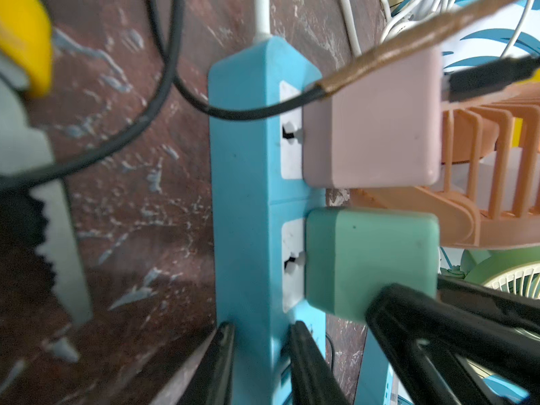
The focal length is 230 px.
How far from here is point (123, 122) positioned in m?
0.068

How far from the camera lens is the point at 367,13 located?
0.904 ft

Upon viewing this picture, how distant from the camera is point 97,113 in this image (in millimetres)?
63

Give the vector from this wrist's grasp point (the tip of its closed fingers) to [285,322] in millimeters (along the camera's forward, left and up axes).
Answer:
(-4, -10, 6)

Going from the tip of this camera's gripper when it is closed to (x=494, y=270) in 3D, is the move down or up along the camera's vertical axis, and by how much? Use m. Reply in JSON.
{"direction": "down", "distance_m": 0.059}

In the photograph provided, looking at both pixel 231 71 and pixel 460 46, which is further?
pixel 460 46

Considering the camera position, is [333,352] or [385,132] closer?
[385,132]

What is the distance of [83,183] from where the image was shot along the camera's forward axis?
0.061 m

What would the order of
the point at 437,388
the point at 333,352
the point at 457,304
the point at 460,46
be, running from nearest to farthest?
the point at 437,388 < the point at 457,304 < the point at 333,352 < the point at 460,46

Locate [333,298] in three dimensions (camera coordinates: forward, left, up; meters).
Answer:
(0.096, -0.026, -0.037)

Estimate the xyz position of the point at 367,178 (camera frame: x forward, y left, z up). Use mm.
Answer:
(85, -36, 8)

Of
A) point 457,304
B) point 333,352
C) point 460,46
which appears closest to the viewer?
point 457,304

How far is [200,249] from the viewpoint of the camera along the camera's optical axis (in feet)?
0.306

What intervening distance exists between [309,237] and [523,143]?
0.369 feet

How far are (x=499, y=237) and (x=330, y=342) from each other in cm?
14.8

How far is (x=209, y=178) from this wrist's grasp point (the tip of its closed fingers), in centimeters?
6.3

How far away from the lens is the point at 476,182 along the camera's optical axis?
11.9cm

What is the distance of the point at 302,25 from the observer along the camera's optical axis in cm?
15.4

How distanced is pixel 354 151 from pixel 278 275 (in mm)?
52

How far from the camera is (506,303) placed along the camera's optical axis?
87 millimetres

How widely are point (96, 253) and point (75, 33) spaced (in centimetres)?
5.6

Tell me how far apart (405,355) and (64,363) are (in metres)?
0.100

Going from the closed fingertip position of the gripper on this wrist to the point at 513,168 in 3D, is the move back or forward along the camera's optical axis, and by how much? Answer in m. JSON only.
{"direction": "forward", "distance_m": 0.025}

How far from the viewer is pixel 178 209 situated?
3.32 inches

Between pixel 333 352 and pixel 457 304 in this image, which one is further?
pixel 333 352

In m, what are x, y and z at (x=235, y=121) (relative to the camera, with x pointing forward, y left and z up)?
(0.086, 0.013, 0.029)

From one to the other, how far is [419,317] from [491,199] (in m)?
0.084
